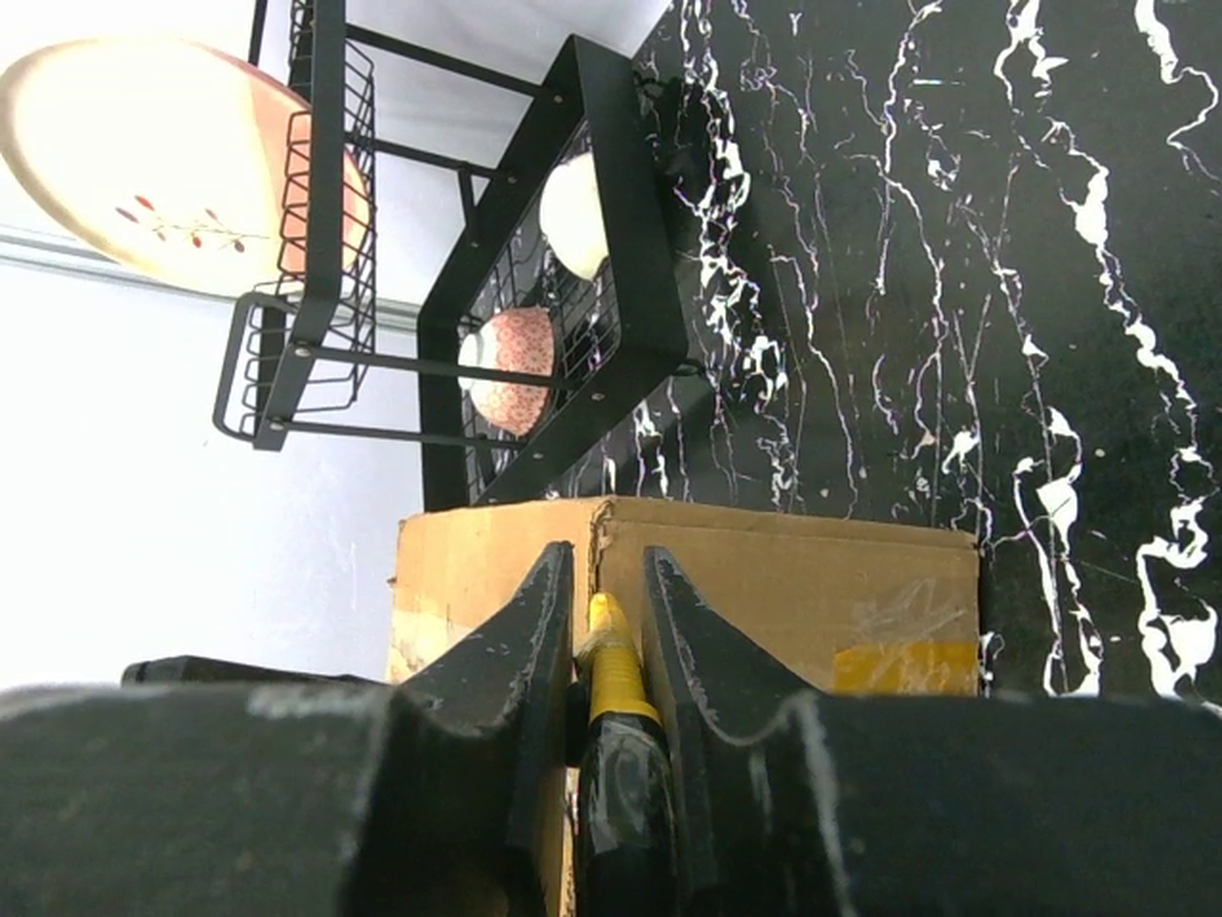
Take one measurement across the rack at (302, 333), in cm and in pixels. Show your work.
Real span ≈ 23.8 cm
Edges: (284, 232), (678, 307)
Span in the image = √((678 - 284)² + (307 - 232)²) = 401 px
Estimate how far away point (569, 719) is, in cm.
10.6
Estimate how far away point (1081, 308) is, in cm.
27.9
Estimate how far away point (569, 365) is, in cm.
66.1
